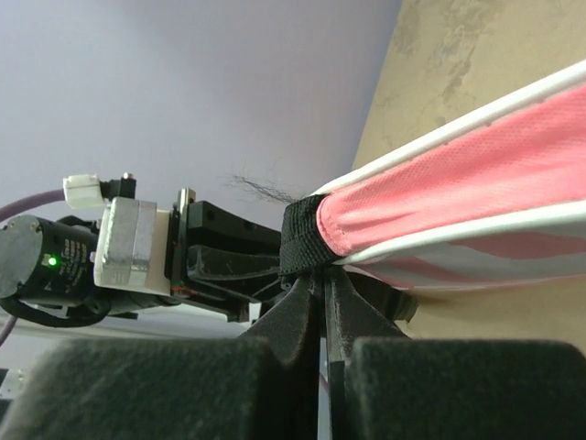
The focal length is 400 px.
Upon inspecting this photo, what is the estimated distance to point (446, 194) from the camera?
108 millimetres

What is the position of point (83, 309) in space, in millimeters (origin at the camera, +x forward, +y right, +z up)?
(315, -159, -68)

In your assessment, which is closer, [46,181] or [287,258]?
[287,258]

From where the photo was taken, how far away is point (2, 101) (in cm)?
70.8

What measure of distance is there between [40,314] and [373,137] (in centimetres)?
57.6

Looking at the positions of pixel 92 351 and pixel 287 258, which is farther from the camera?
pixel 287 258

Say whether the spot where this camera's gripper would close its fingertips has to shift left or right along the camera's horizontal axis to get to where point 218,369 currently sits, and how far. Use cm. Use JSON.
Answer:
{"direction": "left", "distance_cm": 1.8}

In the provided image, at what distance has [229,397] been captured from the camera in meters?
0.031

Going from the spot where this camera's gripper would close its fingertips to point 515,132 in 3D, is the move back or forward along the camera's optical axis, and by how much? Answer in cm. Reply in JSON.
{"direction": "back", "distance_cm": 5.5}

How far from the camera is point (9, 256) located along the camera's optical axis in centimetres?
26.9

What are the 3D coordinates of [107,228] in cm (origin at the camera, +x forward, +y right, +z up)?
(22.5, -10.0, -0.5)

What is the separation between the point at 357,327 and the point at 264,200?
74.5cm

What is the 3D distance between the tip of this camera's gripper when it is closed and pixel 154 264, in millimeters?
147

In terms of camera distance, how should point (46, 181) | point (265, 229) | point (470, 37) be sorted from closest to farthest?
point (265, 229), point (470, 37), point (46, 181)

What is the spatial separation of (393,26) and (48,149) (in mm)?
676

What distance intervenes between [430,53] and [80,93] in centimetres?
58.9

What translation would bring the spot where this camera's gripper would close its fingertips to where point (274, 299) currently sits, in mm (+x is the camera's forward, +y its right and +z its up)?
(190, -27, -49)

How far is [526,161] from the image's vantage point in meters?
0.095

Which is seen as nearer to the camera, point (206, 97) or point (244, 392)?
point (244, 392)

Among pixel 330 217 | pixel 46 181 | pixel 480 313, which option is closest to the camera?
pixel 330 217

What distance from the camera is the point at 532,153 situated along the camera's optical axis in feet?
0.307

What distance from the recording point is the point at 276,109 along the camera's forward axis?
779 mm

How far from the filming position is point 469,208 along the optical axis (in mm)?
103

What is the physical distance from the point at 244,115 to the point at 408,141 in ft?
1.113

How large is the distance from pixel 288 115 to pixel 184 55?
0.213 meters

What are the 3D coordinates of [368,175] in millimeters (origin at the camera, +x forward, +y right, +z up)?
(123, 24, 14)

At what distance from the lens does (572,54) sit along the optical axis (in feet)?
1.032
